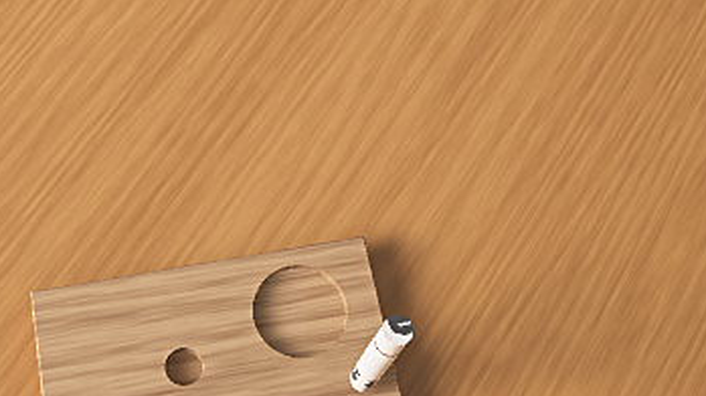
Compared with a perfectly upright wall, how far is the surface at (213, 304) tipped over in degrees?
90
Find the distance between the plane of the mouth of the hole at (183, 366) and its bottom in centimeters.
0.5
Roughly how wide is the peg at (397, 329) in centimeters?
0.8
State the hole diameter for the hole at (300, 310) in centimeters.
2.9
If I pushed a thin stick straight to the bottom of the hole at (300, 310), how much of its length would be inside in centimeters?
0.4
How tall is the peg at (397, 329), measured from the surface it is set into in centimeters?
6.0
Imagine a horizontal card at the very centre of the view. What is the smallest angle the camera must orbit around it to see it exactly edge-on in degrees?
68
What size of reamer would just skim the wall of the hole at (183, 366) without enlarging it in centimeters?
1.1
